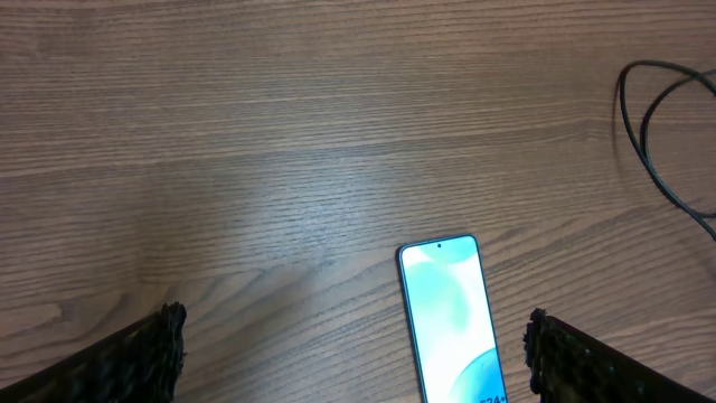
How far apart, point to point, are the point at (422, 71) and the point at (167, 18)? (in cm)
I get 22.1 centimetres.

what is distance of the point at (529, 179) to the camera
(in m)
It's roughly 0.360 metres from the lens.

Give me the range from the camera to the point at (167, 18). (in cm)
The camera is 28.6 centimetres from the point at (167, 18).

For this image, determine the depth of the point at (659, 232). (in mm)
400 millimetres or so.

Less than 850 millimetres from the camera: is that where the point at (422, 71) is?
Yes

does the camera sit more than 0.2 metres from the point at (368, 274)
Yes

